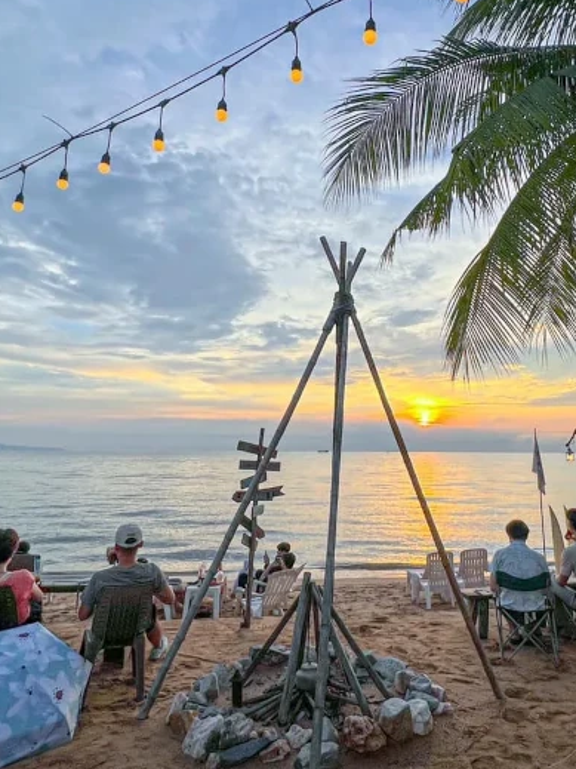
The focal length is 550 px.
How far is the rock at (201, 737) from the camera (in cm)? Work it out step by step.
Endpoints: (220, 713), (194, 761)
Physical span: about 37.1 cm
Span in the image = sqrt((220 - 194)^2 + (761 - 713)^2) = 55 px
Distance from the camera = focal length * physical span / span in the image = 550 * 37.1 / 55 = 371.0 cm
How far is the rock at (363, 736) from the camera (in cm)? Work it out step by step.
Endpoints: (340, 734), (386, 735)
Physical span: about 31.2 cm
Span in the image = sqrt((386 - 340)^2 + (735 - 734)^2) = 46 px
Distance from the camera = focal length * physical span / span in the image = 550 * 31.2 / 46 = 373.0 cm
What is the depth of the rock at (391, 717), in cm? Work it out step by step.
Endpoints: (396, 697), (396, 742)
Physical span: about 31.9 cm
Span in the image = 742 - 697 = 45 px
Distance from the camera = focal length * physical span / span in the image = 550 * 31.9 / 45 = 389.9 cm
